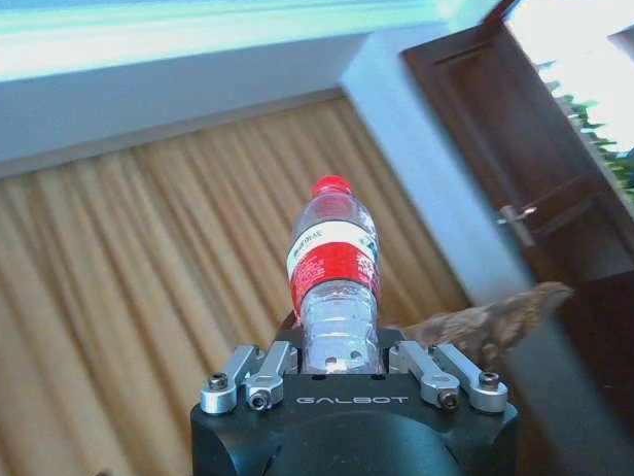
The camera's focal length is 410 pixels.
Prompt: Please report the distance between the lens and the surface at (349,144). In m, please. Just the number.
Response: 2.33

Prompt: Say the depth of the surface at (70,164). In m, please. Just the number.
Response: 1.75

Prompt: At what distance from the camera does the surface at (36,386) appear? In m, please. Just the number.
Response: 1.39

